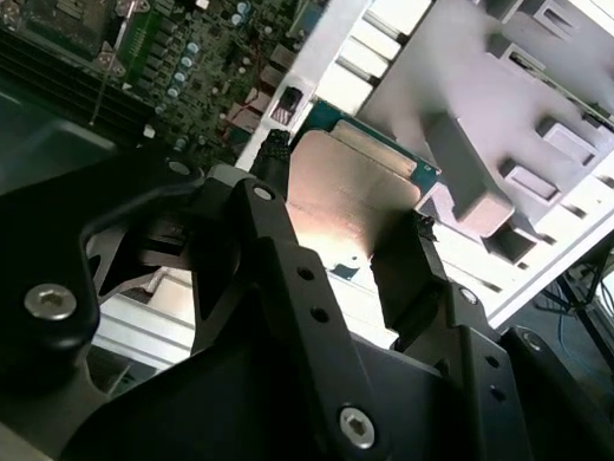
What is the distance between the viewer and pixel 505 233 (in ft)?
1.54

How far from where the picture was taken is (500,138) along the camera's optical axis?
417 mm

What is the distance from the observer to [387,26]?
370mm

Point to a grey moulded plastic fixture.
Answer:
(485, 150)

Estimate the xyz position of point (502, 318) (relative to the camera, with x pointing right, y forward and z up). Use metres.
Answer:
(0.232, 0.555, -0.105)

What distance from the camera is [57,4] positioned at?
0.34 meters

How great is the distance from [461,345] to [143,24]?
35.0 centimetres

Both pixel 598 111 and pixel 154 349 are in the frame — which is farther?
pixel 154 349

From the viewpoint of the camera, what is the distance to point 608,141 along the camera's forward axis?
1.359 feet

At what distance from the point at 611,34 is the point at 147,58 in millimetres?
364

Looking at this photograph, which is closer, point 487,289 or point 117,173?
point 117,173

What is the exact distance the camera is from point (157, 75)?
37.3cm

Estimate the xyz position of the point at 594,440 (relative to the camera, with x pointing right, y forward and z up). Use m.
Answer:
(0.054, 0.087, -0.039)

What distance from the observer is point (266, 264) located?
87 mm

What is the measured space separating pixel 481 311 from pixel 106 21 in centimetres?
35.2

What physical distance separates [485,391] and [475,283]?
1.544 ft

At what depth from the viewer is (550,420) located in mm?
95

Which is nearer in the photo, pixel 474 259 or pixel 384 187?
pixel 384 187

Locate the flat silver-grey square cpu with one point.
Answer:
(358,175)
